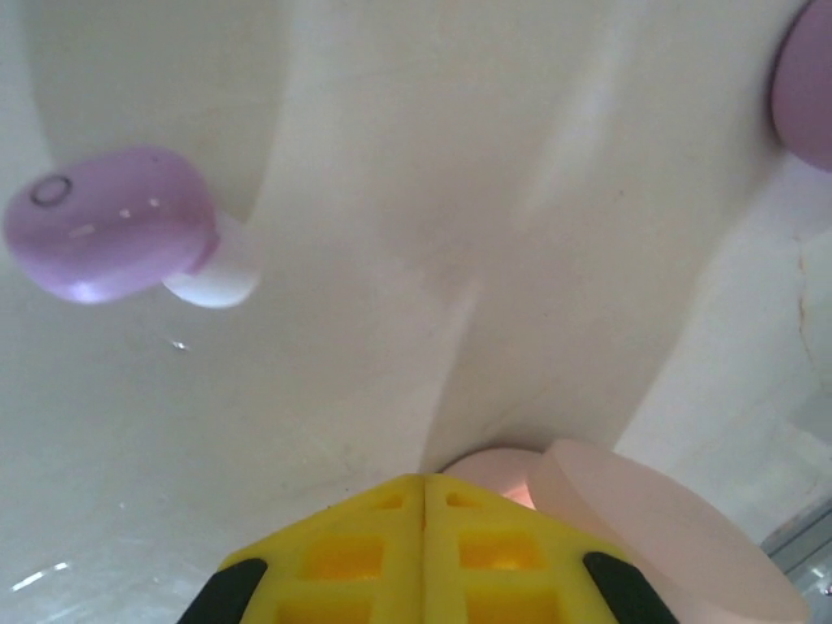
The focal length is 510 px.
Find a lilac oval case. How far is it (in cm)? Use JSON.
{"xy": [117, 221], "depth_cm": 5.3}
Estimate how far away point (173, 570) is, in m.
0.092
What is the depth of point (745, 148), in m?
0.108
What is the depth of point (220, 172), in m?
0.068
